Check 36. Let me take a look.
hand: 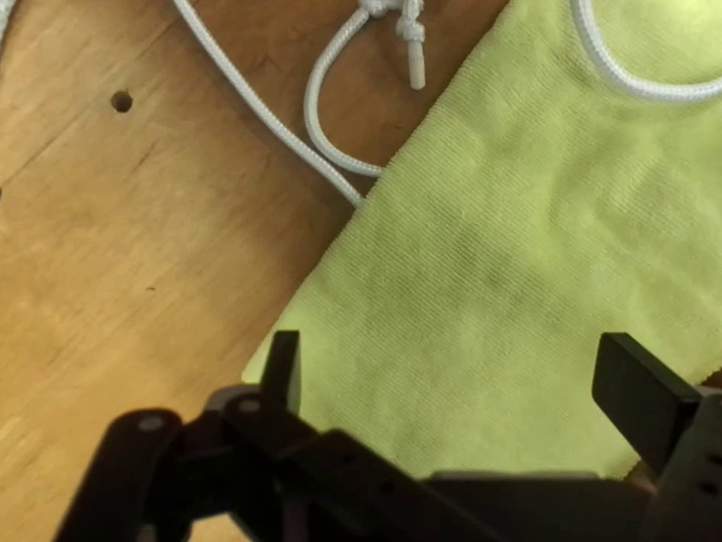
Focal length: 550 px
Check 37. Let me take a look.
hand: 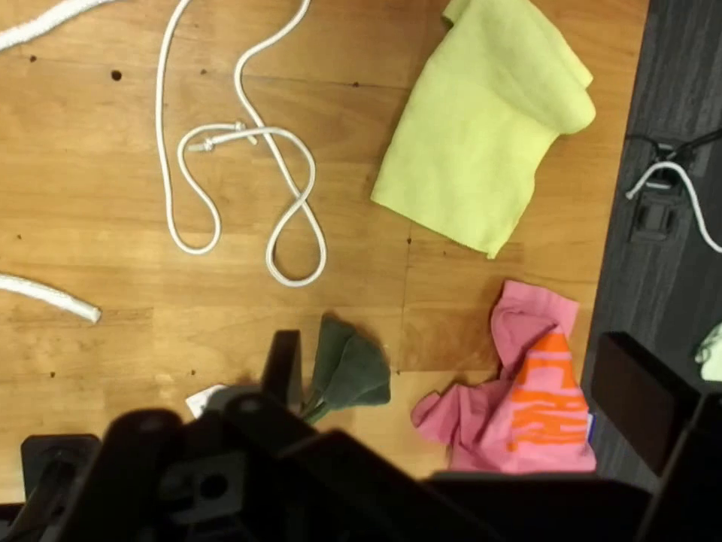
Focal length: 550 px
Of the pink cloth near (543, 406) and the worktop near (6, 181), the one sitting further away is the pink cloth.
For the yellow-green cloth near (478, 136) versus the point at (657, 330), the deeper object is the point at (657, 330).
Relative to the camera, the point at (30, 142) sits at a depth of 19.6 inches.
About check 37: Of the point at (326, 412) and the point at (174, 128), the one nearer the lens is the point at (174, 128).
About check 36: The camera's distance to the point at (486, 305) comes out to 9.4 inches.
